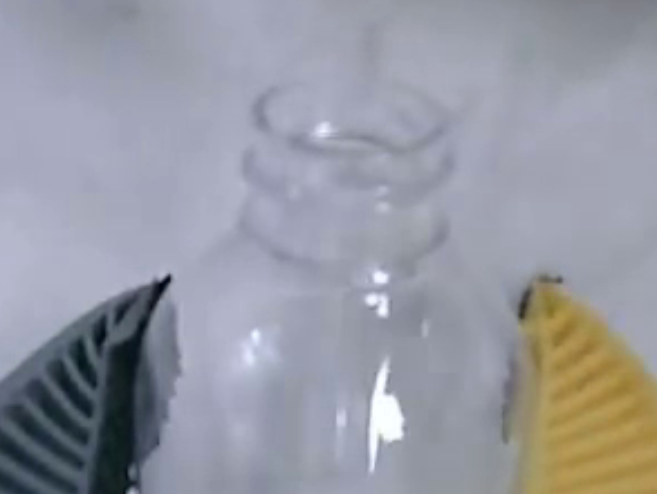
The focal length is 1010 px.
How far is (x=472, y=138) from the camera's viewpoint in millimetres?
148

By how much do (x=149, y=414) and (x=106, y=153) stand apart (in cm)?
4.7

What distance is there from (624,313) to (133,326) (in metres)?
0.080

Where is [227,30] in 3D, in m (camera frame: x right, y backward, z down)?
(-0.014, -0.140, -0.030)

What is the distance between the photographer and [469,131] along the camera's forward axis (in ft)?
0.482

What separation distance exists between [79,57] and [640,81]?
8.0 cm

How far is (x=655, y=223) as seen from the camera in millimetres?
154

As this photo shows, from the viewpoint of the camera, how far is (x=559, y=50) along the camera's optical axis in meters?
0.142

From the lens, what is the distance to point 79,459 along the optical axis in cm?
10.0

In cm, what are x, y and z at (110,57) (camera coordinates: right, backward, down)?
(-3.1, -14.1, -2.7)

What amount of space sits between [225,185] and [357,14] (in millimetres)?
32

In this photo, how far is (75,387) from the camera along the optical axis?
0.109 m

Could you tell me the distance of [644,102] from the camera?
0.146m

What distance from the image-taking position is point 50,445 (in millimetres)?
100

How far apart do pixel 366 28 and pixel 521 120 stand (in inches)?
1.04

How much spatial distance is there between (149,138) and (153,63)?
0.037ft

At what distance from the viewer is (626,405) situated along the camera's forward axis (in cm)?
11.0

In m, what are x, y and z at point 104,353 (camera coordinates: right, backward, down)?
(-0.025, -0.114, 0.012)
